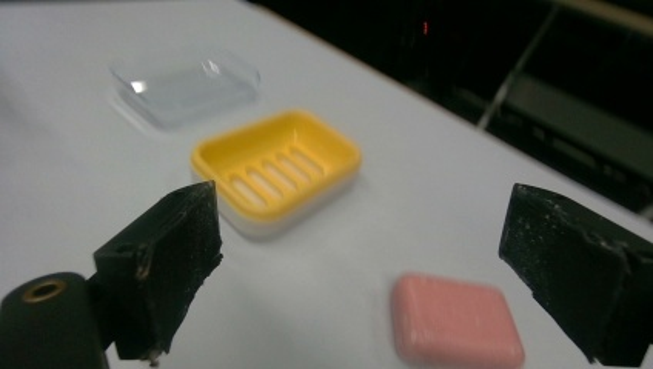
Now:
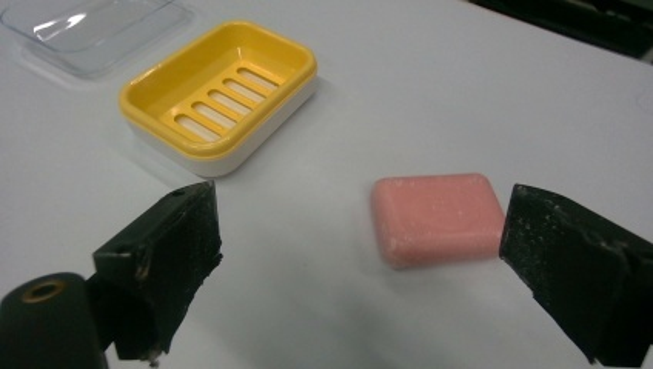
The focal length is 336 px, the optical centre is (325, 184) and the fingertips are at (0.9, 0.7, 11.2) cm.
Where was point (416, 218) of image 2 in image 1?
[436, 317]
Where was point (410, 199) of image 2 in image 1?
[432, 297]
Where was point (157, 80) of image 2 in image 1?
[225, 142]
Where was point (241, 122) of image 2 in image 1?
[286, 194]
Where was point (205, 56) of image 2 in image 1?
[268, 132]
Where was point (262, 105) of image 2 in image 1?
[307, 184]
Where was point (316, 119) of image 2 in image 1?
[350, 207]
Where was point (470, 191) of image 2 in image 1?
[487, 303]
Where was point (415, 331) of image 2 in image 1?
out of view
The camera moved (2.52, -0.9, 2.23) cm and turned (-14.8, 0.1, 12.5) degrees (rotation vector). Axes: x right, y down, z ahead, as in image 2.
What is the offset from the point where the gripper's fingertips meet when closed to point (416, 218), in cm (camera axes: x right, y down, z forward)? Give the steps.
In image 1: (436, 317)
Lens distortion: small
Without the rotation = (436, 317) rotated by (14.8, -0.1, -12.5) degrees = (445, 200)
Disparity in x = 445 - 416 = 29 px
Pixels from centre = 445 - 325 = 120 px
Depth = (focal length * move right - pixels from centre * move ahead) / disparity = (336 * 2.52 - 120 * 2.23) / 29 = (846.72 - 267.6) / 29 = 579.12 / 29 = 20.0 cm
Right of the camera = (x - centre x) * depth / focal length = (416 - 325) * 20.0 / 336 = 5.4 cm
Down from the camera = (y - centre y) * depth / focal length = (218 - 184) * 20.0 / 336 = 2.0 cm
From the fingertips = (right, down, depth) - fingertips = (5.4, 2.0, 20.0) - (0.9, 0.7, 11.2) = (4.5, 1.3, 8.8) cm
Would closing now pinch that exact spot? no
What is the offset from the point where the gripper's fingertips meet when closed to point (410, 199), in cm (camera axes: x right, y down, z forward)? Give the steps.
In image 1: (432, 297)
Lens distortion: small
Without the rotation = (432, 297) rotated by (14.8, -0.1, -12.5) degrees = (439, 183)
Disparity in x = 439 - 410 = 29 px
Pixels from centre = 439 - 325 = 114 px
Depth = (focal length * move right - pixels from centre * move ahead) / disparity = (336 * 2.52 - 114 * 2.23) / 29 = (846.72 - 254.22) / 29 = 592.5 / 29 = 20.4 cm
Right of the camera = (x - centre x) * depth / focal length = (410 - 325) * 20.4 / 336 = 5.2 cm
Down from the camera = (y - centre y) * depth / focal length = (199 - 184) * 20.4 / 336 = 0.9 cm
From the fingertips = (right, down, depth) - fingertips = (5.2, 0.9, 20.4) - (0.9, 0.7, 11.2) = (4.3, 0.2, 9.2) cm
Would closing now pinch that exact spot? no
